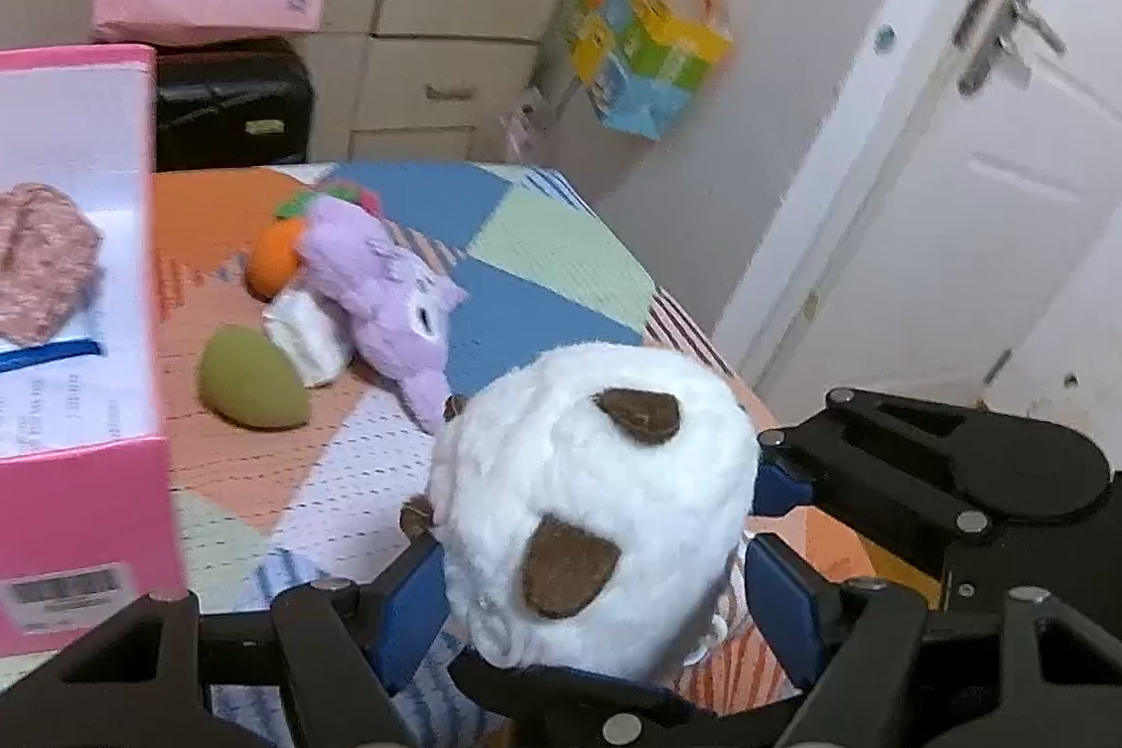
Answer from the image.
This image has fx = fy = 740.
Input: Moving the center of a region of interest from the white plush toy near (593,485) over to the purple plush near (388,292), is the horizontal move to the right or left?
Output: left
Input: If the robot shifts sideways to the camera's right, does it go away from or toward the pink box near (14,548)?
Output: away from
